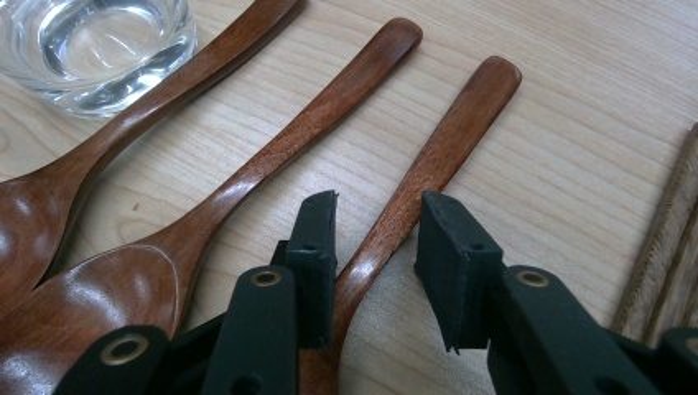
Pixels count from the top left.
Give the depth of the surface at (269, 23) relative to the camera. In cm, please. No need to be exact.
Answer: 14 centimeters
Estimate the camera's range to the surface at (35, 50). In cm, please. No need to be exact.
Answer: 13 centimeters
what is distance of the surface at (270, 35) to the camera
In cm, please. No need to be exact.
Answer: 14 centimeters
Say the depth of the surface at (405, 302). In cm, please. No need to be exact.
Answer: 11 centimeters
